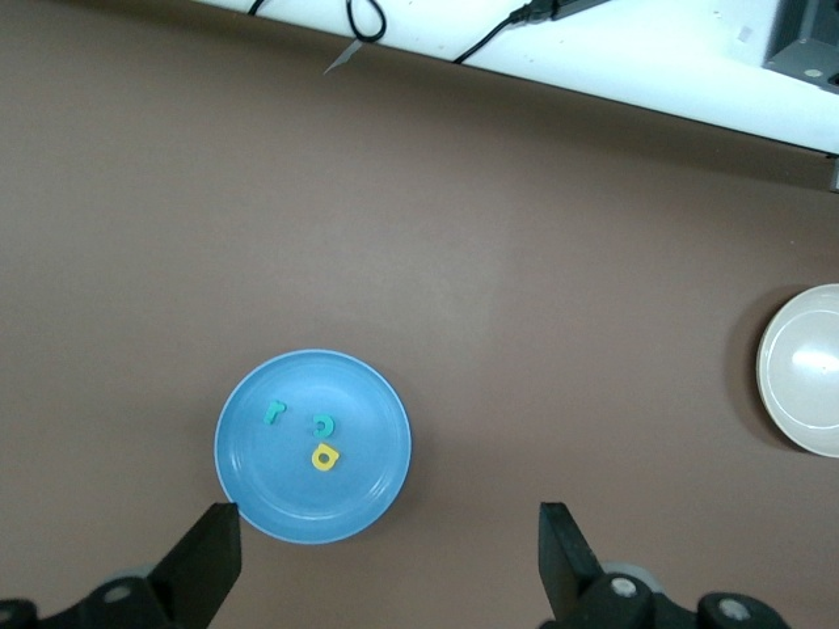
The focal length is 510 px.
The blue plate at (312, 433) appears at a camera distance of 53.9 cm.
With respect to the gripper tips, the lateral displacement of the blue plate is 10.8 cm left.
